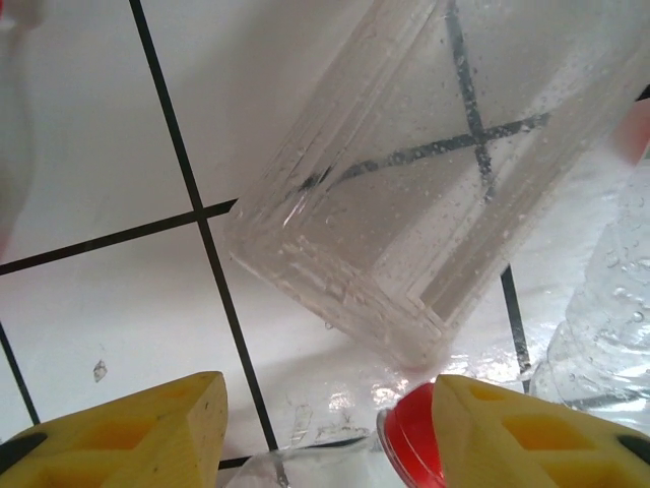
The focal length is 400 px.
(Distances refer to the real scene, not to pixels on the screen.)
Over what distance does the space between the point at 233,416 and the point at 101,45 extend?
14.6 cm

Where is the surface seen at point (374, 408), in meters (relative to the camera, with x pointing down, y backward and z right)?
(0.061, -0.152, 0.019)

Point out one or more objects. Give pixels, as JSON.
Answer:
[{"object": "red cap", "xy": [405, 448]}]

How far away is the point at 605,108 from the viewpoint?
0.409 feet

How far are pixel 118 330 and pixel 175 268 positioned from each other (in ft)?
0.121

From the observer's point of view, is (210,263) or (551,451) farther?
(210,263)

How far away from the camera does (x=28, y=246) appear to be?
15.8 centimetres

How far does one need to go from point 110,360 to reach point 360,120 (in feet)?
0.445

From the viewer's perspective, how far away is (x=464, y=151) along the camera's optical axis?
0.433 feet

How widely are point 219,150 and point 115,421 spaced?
9.7 cm

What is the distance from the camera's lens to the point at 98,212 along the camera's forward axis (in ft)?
0.498

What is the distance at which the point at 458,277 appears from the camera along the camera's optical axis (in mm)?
139

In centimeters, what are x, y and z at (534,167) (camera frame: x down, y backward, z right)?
(-2.6, -13.0, 6.9)

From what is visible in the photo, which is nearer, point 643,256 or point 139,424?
point 139,424

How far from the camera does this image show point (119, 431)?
0.231 feet

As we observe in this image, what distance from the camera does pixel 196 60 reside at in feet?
0.452

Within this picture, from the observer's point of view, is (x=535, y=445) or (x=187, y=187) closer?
(x=535, y=445)

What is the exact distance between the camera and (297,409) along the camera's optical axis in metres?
0.156
